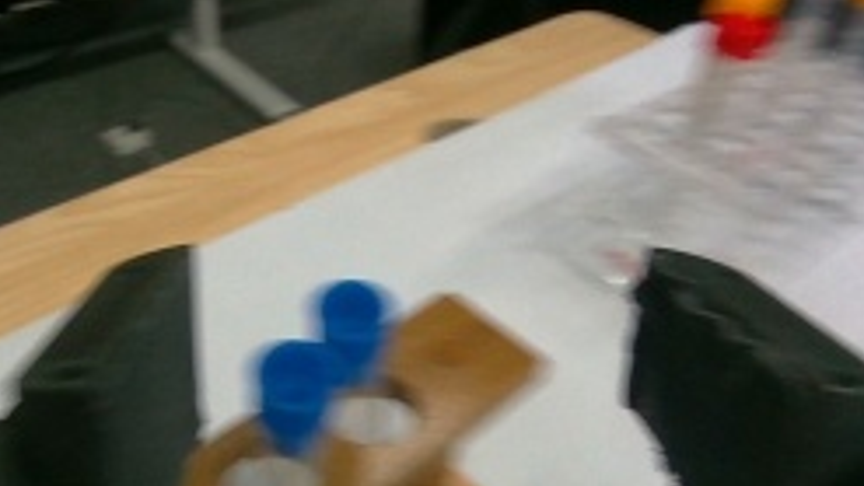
The blue cap @ (299, 368) — depth?
(A) 7.8 cm
(B) 4.3 cm
(C) 2.3 cm
(D) 14.2 cm
(D)
Tell me the width of the blue cap @ (299, 368) in the real world.
1.3 cm
Length of the blue cap @ (299, 368) (longest side)?
2.1 cm
